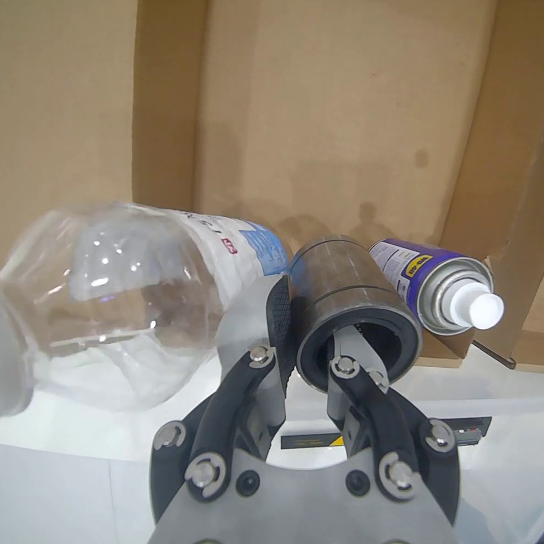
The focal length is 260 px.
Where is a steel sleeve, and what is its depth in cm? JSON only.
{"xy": [349, 303], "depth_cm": 10.5}
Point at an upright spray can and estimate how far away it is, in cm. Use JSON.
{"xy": [428, 287], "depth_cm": 13.3}
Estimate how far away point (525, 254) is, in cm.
18.8
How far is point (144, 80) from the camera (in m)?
0.119
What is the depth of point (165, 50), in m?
0.126
